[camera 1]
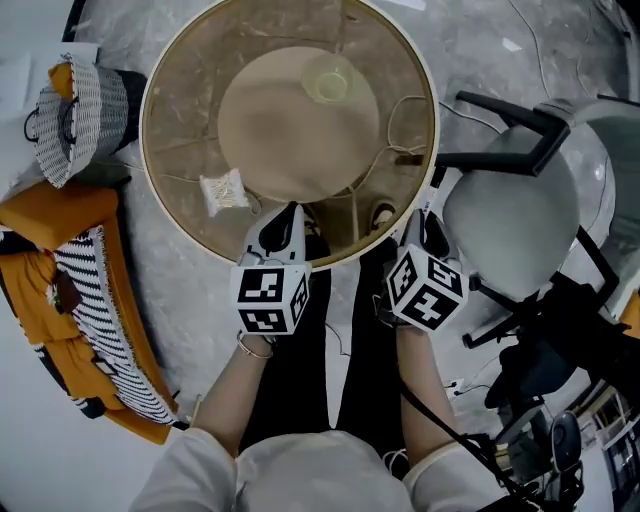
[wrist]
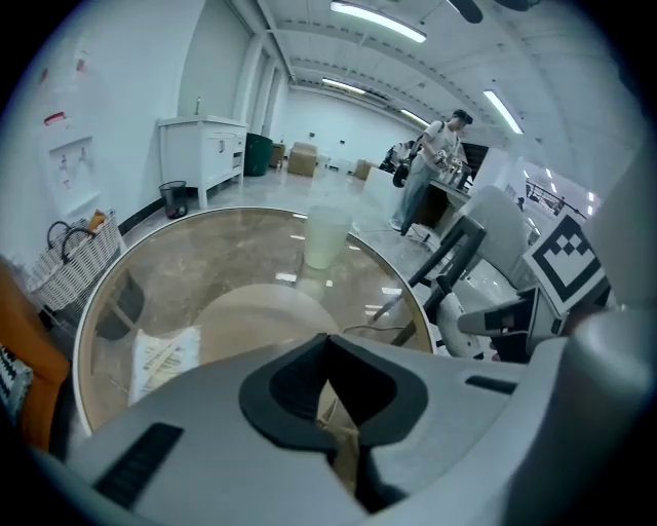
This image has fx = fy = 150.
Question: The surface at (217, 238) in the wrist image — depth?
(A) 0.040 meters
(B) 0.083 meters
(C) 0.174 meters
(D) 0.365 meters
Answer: D

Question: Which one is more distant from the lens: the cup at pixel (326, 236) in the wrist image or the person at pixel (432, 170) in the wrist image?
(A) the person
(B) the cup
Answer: A

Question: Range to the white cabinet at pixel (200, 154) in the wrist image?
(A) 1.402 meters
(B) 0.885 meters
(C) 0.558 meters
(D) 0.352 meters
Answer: B

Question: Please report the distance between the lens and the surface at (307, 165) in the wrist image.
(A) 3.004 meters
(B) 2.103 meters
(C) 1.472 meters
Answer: A

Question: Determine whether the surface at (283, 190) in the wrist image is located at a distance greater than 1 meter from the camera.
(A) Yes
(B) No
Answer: A

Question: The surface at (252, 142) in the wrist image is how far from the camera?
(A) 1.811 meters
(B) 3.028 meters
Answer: A

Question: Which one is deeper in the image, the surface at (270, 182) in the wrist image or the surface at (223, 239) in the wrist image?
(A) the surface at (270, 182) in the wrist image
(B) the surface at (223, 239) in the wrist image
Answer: A

